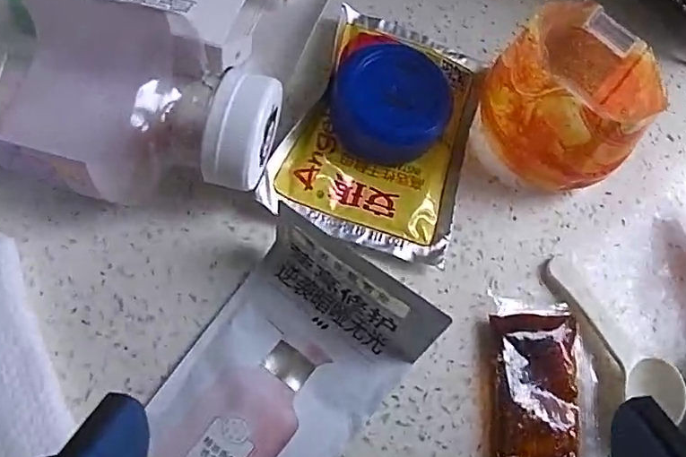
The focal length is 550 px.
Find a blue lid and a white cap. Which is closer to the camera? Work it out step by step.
Blue lid: at (390, 101), depth ≈ 18.3 cm
White cap: at (243, 132), depth ≈ 15.4 cm
Depths: 15.4 < 18.3
Closer to the camera: white cap
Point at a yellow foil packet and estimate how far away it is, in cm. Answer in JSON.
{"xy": [368, 183], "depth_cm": 19.4}
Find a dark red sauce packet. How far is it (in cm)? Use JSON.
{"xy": [534, 406], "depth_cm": 18.0}
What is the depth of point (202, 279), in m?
0.179
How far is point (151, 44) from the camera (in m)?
0.158
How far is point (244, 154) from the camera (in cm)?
15.7
